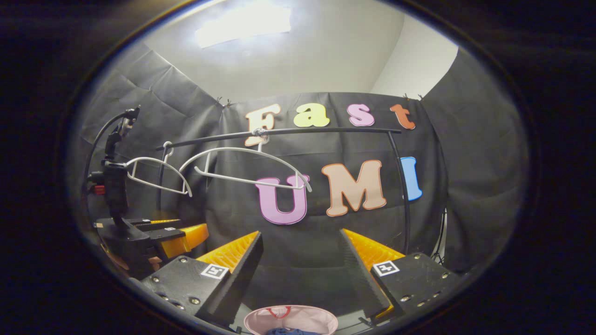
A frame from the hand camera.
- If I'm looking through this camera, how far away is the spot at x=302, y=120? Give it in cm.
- 93.8 cm
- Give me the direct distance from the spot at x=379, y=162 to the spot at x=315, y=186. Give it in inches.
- 15.9 in
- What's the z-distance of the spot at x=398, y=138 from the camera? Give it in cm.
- 83.5 cm
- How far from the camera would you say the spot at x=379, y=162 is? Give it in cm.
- 76.9 cm
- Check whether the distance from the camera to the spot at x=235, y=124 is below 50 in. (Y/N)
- Y
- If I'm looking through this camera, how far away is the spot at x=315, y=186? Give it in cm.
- 75.1 cm
